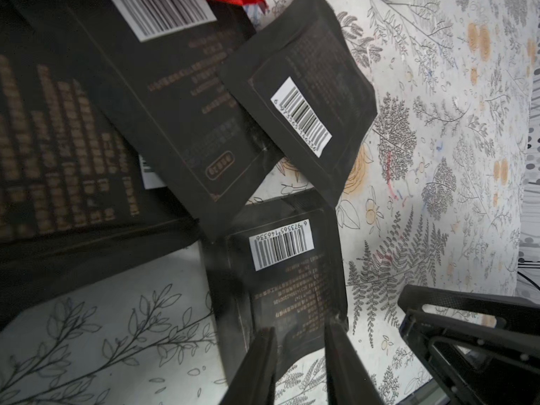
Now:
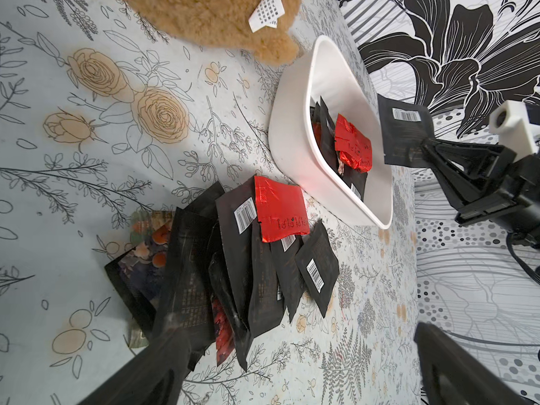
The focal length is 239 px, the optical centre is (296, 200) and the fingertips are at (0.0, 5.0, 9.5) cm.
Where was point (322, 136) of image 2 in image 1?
out of view
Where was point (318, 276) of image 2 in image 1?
[313, 121]
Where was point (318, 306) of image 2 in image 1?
[314, 185]
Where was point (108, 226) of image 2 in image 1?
out of view
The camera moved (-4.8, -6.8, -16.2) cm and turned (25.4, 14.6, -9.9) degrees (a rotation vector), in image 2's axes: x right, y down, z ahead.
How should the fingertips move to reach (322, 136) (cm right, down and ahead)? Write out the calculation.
In image 1: out of view, so can't triangulate
Depth by eye: about 30.1 cm
Right of the camera: about 3.3 cm
Down from the camera: about -7.5 cm
From the fingertips = (right, down, depth) - fingertips = (3.3, -7.5, 30.1) - (0.0, 5.0, 9.5) = (3.3, -12.5, 20.6) cm
Between the fingers? no
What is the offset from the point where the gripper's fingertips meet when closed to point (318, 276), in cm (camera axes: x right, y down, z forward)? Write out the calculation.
In image 1: (313, 121)
Lens distortion: small
With the camera's turn undone = (313, 121) rotated by (-25.4, -14.6, 9.9) degrees = (255, 228)
Shift in x = 255 - 318 = -63 px
Pixels from centre = 255 - 296 = -41 px
Depth = (focal length * move right - pixels from centre * move ahead) / shift = (239 * (-4.8) - (-41) * (-16.2)) / (-63) = (-1147.2 - 664.2) / (-63) = -1811.4 / (-63) = 28.8 cm
Right of the camera: about 2.7 cm
Down from the camera: about 8.6 cm
From the fingertips = (right, down, depth) - fingertips = (2.7, 8.6, 28.8) - (0.0, 5.0, 9.5) = (2.7, 3.6, 19.3) cm
Between the fingers? no
